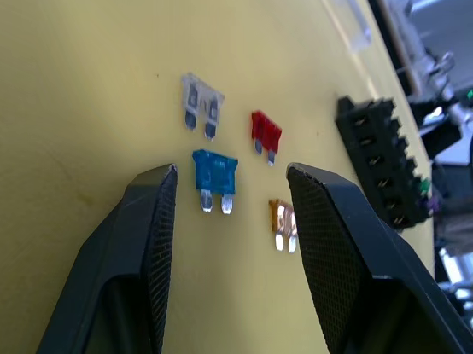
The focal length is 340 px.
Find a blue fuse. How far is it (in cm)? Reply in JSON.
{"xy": [215, 170], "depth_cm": 11.2}
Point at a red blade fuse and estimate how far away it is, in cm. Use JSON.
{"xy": [265, 131], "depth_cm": 14.3}
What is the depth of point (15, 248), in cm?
6.4
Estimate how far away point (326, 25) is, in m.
0.291
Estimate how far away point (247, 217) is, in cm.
11.8
